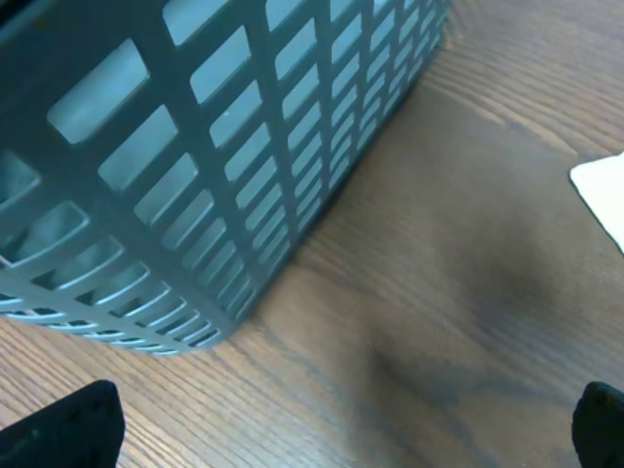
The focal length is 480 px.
- Which one's nearer, the spot at [165, 421] or the spot at [380, 145]?
- the spot at [165, 421]
- How much distance separates the camera from the spot at [396, 296]?
- 32.2 cm
- Would you say the spot at [458, 250] or the spot at [332, 464] is farther from the camera?
- the spot at [458, 250]
- I need the actual distance from the spot at [396, 296] to the spot at [352, 139], not the on-screen one.
- 10.9 cm
- How far off is the spot at [352, 139] from whoever took this picture?
- 29.9 cm
- I'd like the distance from the camera to the spot at [380, 282].
- 32.8 cm
- How far is it from the spot at [380, 145] over to the spot at [458, 250]?
- 10.7 cm
